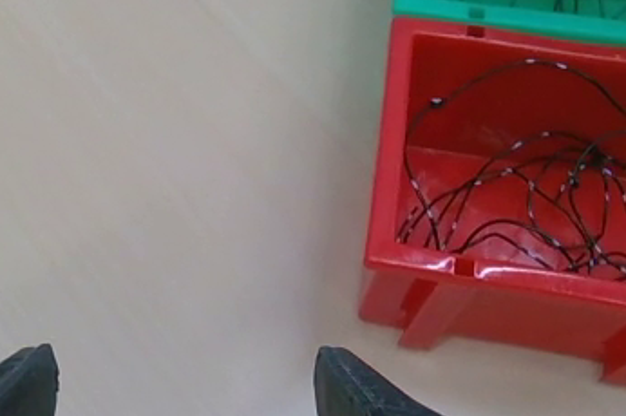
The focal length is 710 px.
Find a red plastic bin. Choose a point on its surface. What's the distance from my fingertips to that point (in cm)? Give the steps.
Where the fingertips would meet: at (183, 358), depth ~ 14.9 cm
Red plastic bin: at (485, 293), depth ~ 26.8 cm
Forward = object depth - fingertip depth = 26.8 - 14.9 = 11.9 cm
Right of the fingertips ~ 11.0 cm
Down from the fingertips ~ -1.2 cm
Straight-line distance = sqrt(forward**2 + right**2 + down**2) = sqrt(11.9**2 + 11.0**2 + (-1.2)**2) = 16.2 cm
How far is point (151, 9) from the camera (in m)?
0.41
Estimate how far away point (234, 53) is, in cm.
39.2
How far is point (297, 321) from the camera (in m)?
0.33
